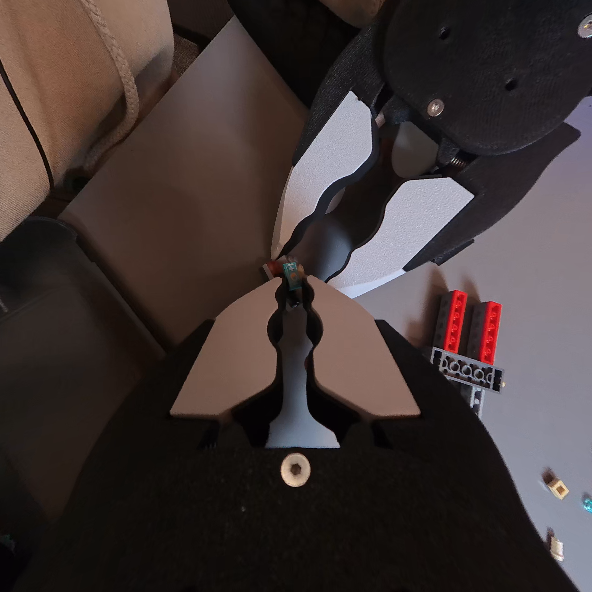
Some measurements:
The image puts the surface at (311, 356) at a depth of 8.0 centimeters.
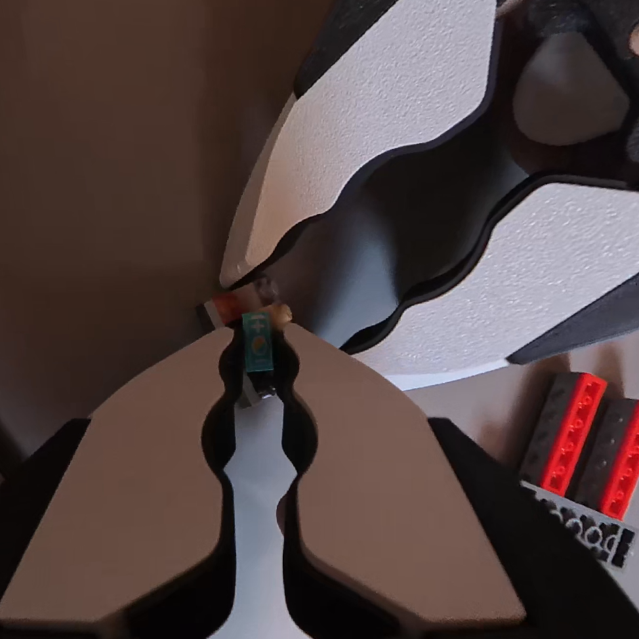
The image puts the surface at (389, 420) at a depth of 9.6 centimeters.
